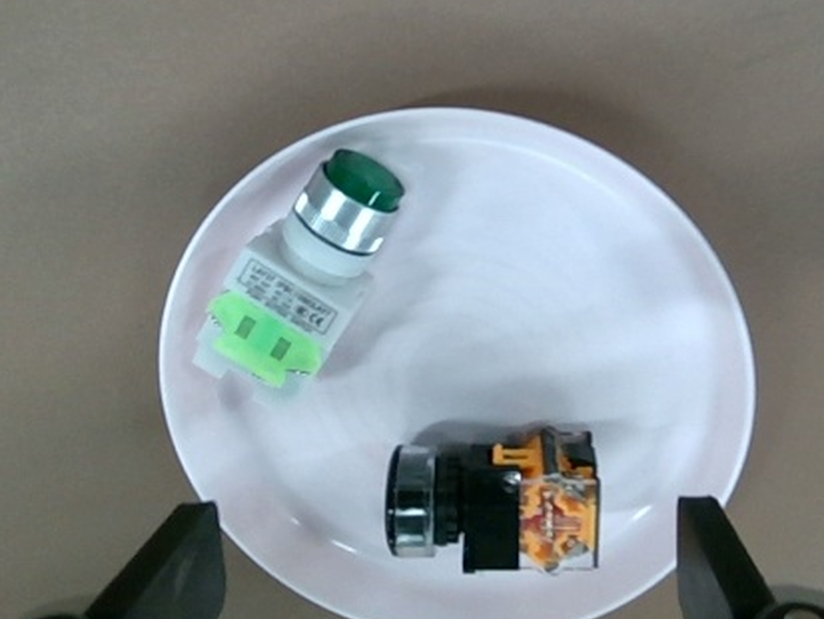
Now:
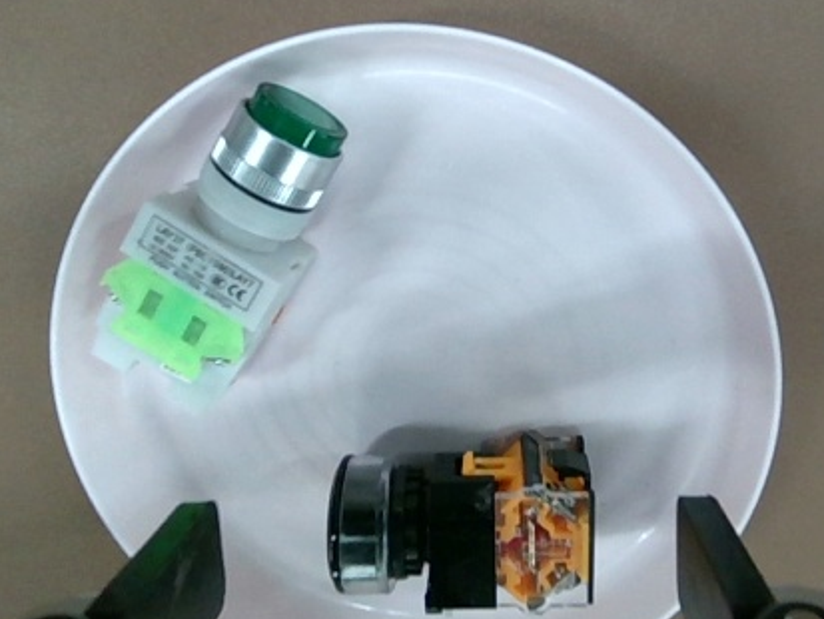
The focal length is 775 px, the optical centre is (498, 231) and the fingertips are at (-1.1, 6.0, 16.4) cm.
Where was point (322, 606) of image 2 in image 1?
[376, 566]
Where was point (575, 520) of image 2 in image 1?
[584, 501]
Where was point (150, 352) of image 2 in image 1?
[242, 364]
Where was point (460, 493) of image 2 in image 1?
[491, 479]
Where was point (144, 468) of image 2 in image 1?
[230, 452]
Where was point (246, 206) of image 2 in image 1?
[323, 251]
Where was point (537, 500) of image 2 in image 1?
[554, 485]
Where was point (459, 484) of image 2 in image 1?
[491, 471]
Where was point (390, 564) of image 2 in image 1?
[435, 534]
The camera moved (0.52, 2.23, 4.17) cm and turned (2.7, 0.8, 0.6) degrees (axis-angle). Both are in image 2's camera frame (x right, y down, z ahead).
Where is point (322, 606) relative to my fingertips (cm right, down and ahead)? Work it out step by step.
In image 1: (376, 566)
Lens distortion: small
Without the rotation = (376, 566) rotated by (-2.7, -0.8, -0.6) degrees = (366, 612)
Parallax in x = 366 - 322 = 44 px
Pixels from centre = 366 - 498 = -132 px
Depth = (focal length * move right - pixels from centre * move ahead) / parallax = (775 * 0.52 - (-132) * 4.17) / 44 = (403 - (-550.44)) / 44 = 953.44 / 44 = 21.7 cm
Right of the camera = (x - centre x) * depth / focal length = (322 - 498) * 21.7 / 775 = -4.9 cm
Down from the camera = (y - centre y) * depth / focal length = (606 - 231) * 21.7 / 775 = 10.5 cm
Offset = (right, down, depth) - fingertips = (-4.9, 10.5, 21.7) - (-1.1, 6.0, 16.4) = (-3.8, 4.5, 5.3) cm
Would closing now pinch that exact spot? no
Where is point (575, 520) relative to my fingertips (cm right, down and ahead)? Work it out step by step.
In image 1: (584, 501)
Lens distortion: small, but the point shifts too little to triangulate reliably
Estimated depth ≈ 19.1 cm
Right of the camera = (x - centre x) * depth / focal length = (575 - 498) * 19.1 / 775 = 1.9 cm
Down from the camera = (y - centre y) * depth / focal length = (520 - 231) * 19.1 / 775 = 7.1 cm
Offset = (right, down, depth) - fingertips = (1.9, 7.1, 19.1) - (-1.1, 6.0, 16.4) = (3.0, 1.1, 2.7) cm
Would closing now pinch that exact spot? no
